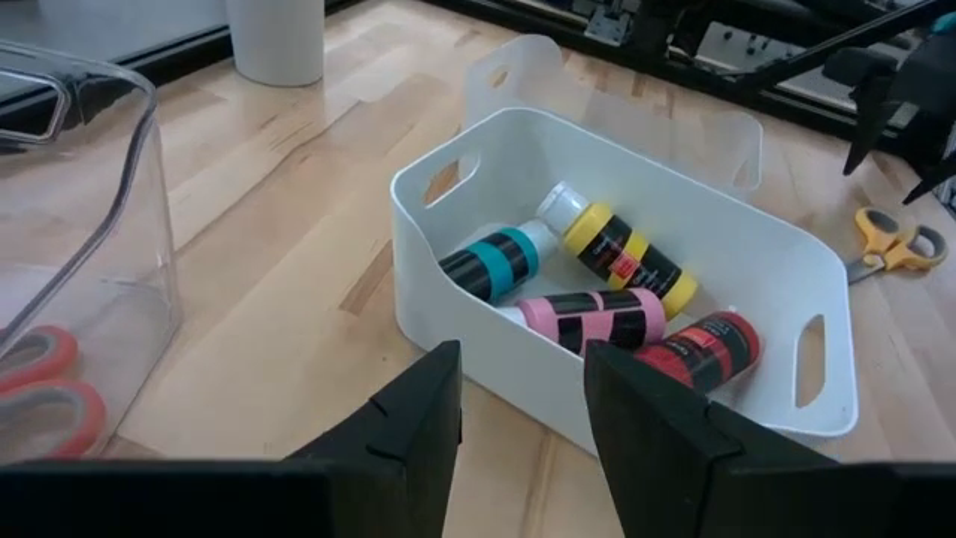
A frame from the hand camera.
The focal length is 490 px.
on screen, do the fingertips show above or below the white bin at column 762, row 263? Below.
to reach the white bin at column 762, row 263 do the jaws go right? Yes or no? Yes.
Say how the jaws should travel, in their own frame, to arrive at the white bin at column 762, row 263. Right 14.0cm, then down 2.8cm, then forward 14.8cm.
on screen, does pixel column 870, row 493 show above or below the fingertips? Below.
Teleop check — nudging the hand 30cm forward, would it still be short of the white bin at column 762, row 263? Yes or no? No.
